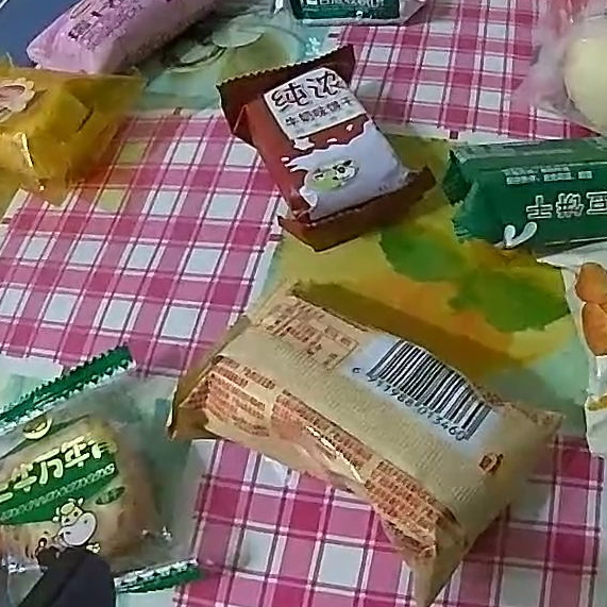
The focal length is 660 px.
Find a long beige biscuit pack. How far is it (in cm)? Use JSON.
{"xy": [367, 430], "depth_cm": 15.7}
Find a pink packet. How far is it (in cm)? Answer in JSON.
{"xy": [133, 10], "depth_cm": 26.0}
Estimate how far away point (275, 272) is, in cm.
22.9
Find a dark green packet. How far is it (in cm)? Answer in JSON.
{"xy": [563, 190], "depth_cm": 19.5}
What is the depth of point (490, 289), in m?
0.223
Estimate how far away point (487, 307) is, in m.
0.220
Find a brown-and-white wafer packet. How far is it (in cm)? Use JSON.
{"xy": [330, 148], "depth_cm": 21.9}
